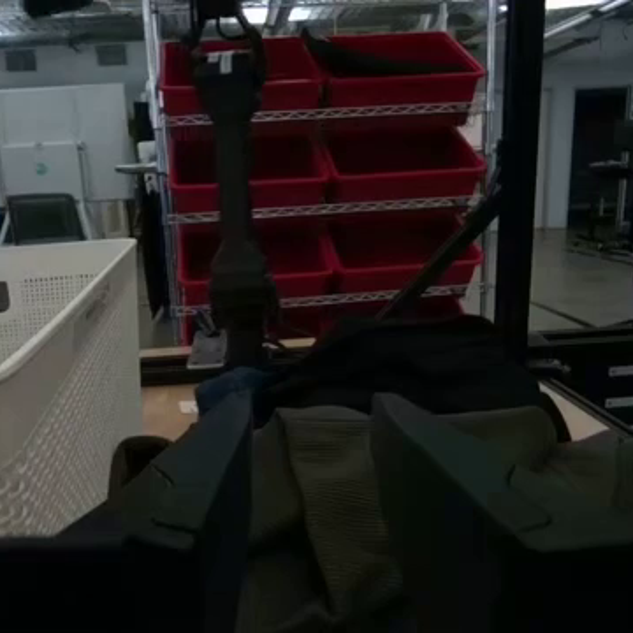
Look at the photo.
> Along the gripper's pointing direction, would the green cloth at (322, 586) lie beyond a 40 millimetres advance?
Yes.
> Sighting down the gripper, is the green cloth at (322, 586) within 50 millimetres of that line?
No.
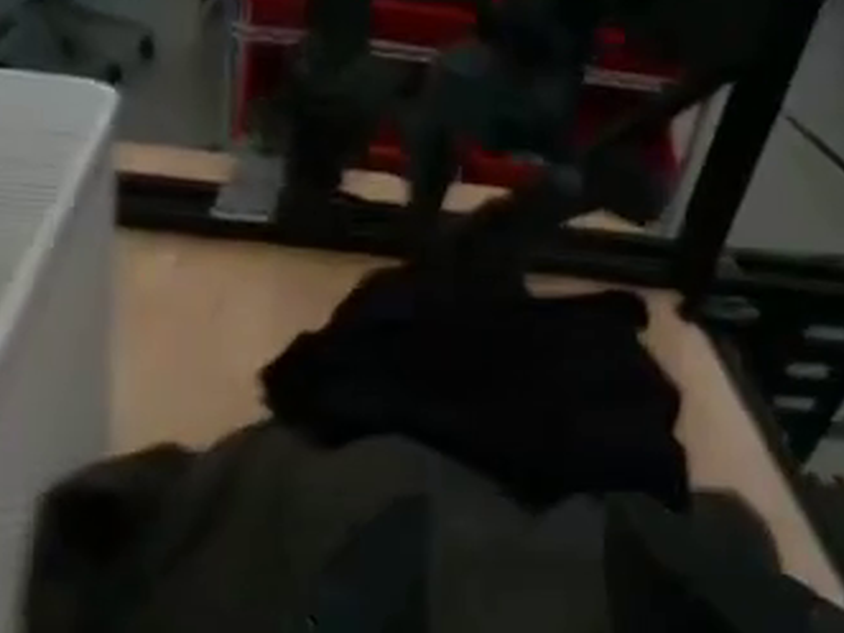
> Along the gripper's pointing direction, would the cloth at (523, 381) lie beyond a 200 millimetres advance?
Yes.
